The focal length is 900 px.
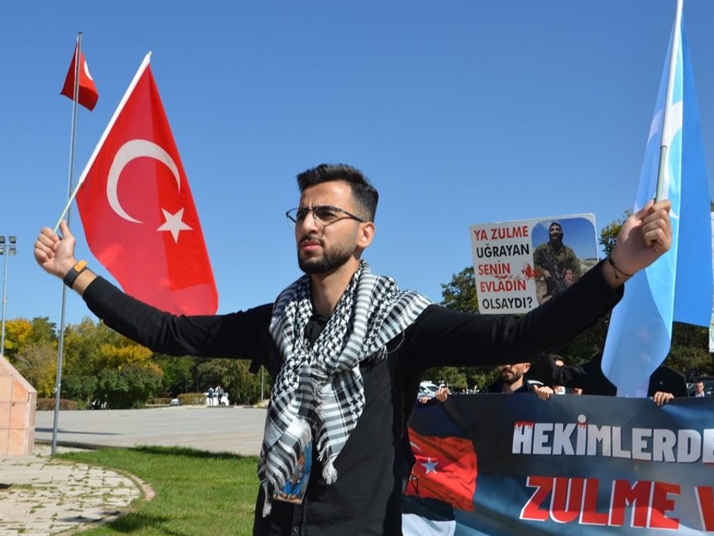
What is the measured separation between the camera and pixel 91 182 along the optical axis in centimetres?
678

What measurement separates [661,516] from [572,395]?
115 centimetres

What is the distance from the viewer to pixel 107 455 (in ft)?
54.9

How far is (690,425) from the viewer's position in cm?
677

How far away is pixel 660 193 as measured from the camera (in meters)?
2.43

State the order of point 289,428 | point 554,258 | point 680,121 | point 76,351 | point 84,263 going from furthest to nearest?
point 76,351 > point 554,258 > point 680,121 > point 84,263 > point 289,428

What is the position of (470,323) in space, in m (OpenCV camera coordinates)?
(0.31, 0.15, 2.47)

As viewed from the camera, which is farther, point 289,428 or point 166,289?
point 166,289

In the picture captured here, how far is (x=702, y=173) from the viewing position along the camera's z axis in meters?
6.45

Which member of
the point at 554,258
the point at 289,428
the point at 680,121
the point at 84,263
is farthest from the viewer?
the point at 554,258

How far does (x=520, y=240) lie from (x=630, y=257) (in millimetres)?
7795

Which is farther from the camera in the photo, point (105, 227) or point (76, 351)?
point (76, 351)

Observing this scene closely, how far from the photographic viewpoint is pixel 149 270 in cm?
722

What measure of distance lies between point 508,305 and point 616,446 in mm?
3184

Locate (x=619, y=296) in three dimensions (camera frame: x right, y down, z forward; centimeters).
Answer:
(62, 7, 214)

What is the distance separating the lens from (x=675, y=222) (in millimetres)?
5793

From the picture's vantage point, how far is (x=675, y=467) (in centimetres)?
668

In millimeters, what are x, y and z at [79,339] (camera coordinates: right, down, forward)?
(-20945, 5427, 67373)

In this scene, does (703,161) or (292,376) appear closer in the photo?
(292,376)

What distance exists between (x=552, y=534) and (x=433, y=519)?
102 cm

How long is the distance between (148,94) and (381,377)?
571 centimetres

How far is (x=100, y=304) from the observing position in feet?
9.35

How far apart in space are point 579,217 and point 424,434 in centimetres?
306
